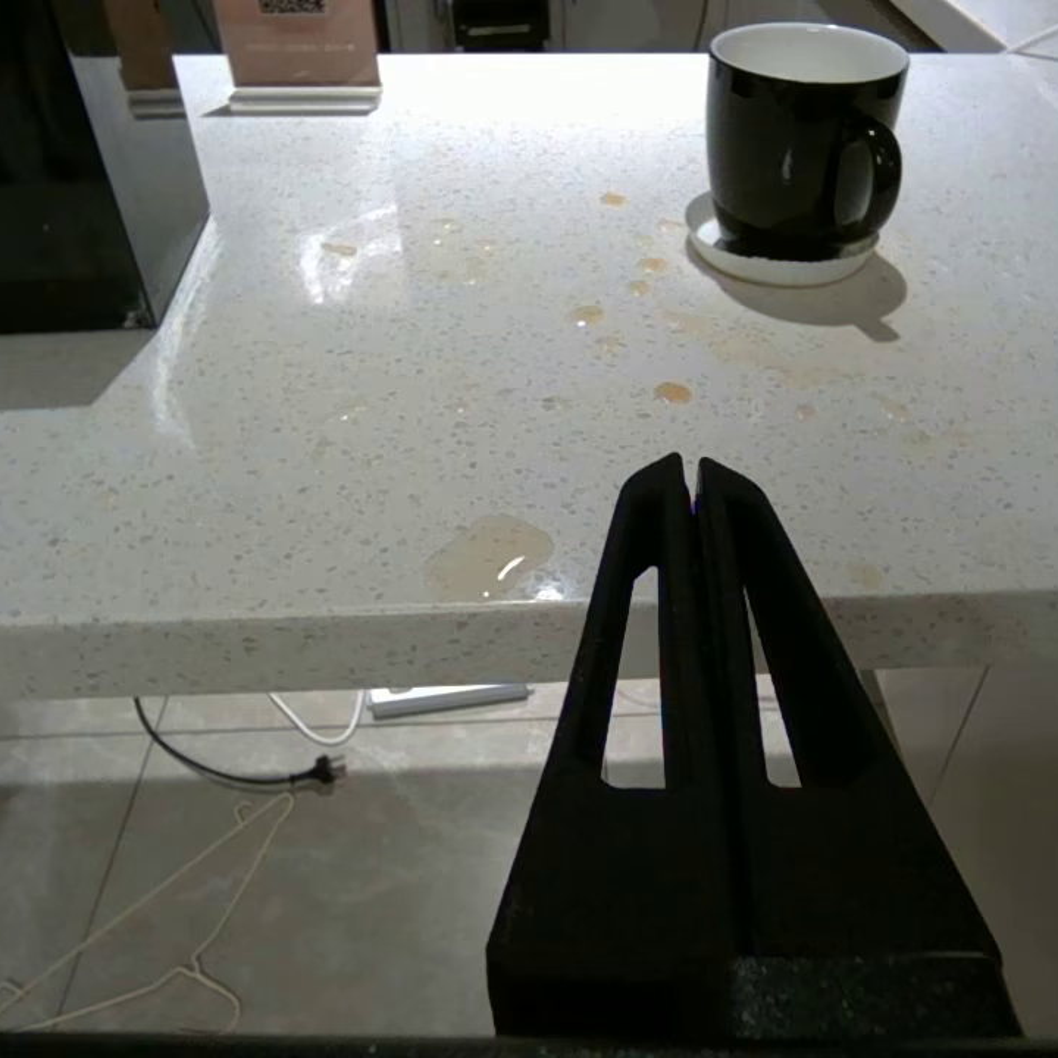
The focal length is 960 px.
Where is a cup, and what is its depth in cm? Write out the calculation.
Location: (800, 141)
Opposite edges: (706, 137), (899, 148)
Apparent size = √((899 - 706)² + (148 - 137)²) = 193 px
True size ≈ 9.0 cm
Distance = focal length × true size / apparent size = 960 × 9.0 / 193 = 44.8 cm
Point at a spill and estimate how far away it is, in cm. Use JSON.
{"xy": [490, 554], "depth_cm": 33.4}
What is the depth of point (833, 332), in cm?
44.9
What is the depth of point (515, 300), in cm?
46.4
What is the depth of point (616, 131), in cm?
63.1
